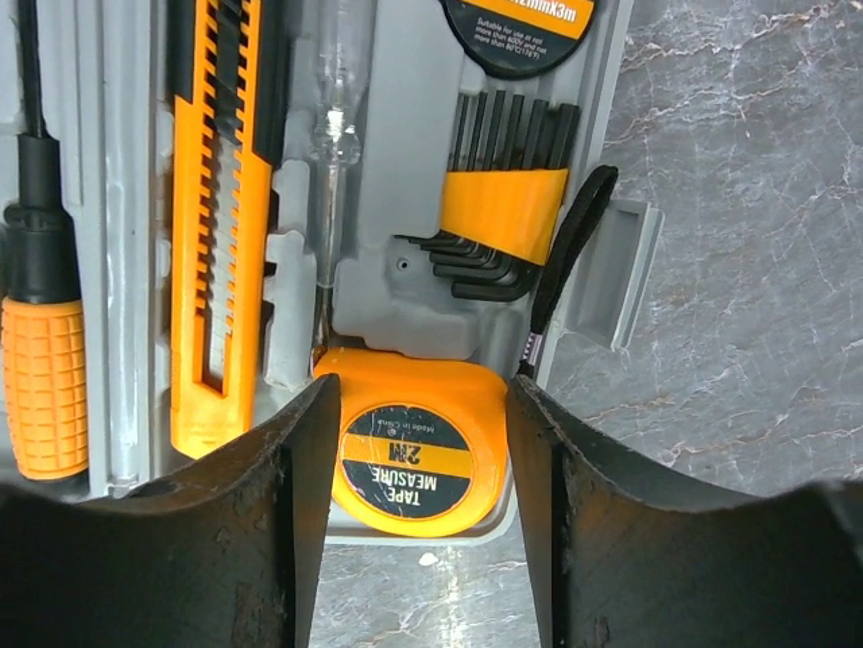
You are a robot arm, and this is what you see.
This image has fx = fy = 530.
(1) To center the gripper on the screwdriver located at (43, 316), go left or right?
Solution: Left
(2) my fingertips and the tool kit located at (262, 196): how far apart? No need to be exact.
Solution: About 7 cm
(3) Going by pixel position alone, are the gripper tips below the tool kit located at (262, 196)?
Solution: Yes
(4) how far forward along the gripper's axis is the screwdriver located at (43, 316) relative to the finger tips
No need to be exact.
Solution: About 1 cm
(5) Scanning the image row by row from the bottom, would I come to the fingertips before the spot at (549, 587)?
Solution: No
